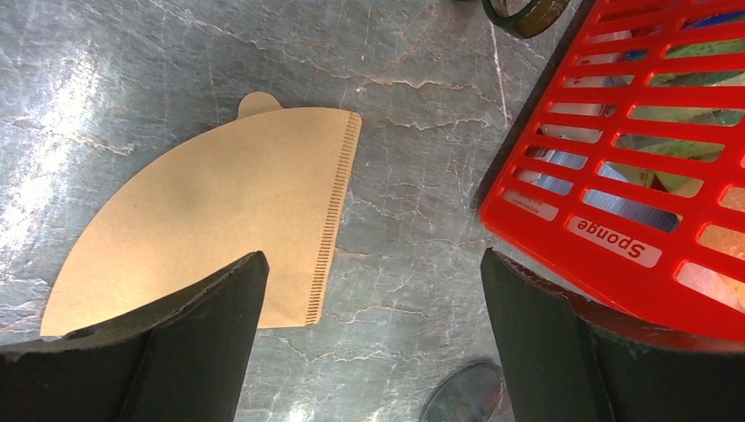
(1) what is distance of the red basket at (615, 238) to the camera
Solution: 6.1 inches
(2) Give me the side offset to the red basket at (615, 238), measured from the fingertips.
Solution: right by 3.9 inches
